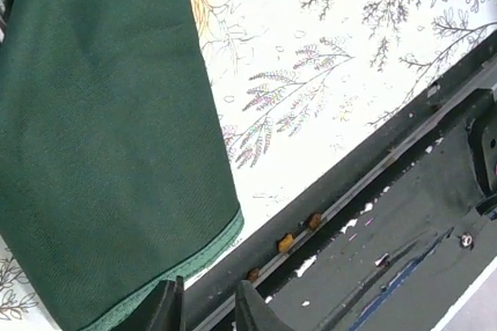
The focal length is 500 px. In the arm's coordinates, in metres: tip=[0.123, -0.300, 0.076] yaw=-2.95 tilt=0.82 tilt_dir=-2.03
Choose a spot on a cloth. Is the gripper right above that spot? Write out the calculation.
Cloth: pixel (96, 171)
Spot straight below the gripper: (144, 249)
Error right in the picture ≈ -0.015 m
Error up in the picture ≈ 0.031 m
Picture right, in the arm's axes = (cos(yaw), sin(yaw)) = (cos(-2.95), sin(-2.95)) = (-0.982, -0.190)
Picture up, in the arm's axes = (-sin(yaw), cos(yaw)) = (0.190, -0.982)
Move = error right × picture right + error up × picture up = -0.015 × (-0.982, -0.190) + 0.031 × (0.190, -0.982) = (0.021, -0.028) m
New position = tip + move = (0.123, -0.300) + (0.021, -0.028) = (0.144, -0.328) m
Length of the move = √(0.021² + (-0.028)²) = 0.035 m
Lined up (within 0.02 m)? 0.035 ≥ 0.02, so no
